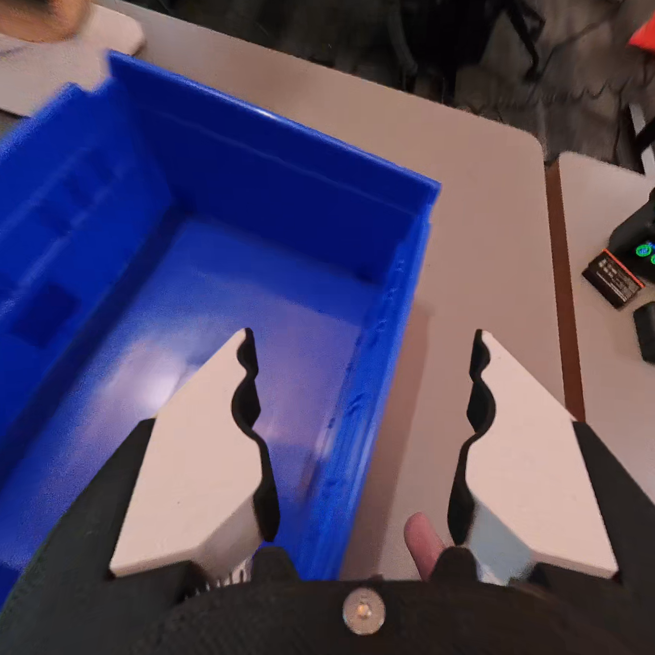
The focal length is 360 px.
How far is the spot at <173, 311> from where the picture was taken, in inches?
11.0in
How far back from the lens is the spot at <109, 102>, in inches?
9.6in
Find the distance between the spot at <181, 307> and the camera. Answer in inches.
11.1in
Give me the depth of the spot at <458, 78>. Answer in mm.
1755mm
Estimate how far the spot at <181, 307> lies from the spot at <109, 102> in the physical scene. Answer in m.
0.128m
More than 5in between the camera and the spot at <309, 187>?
Yes
